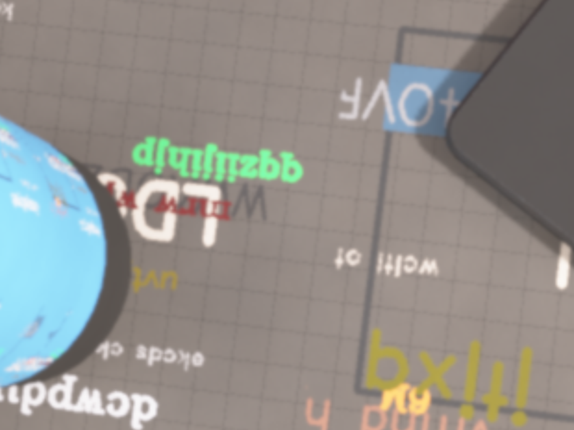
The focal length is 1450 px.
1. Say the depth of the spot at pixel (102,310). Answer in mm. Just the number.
419
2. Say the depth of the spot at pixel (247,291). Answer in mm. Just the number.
442
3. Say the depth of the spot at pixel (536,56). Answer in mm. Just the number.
433
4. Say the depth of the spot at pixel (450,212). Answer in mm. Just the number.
439
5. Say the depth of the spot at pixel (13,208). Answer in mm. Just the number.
316
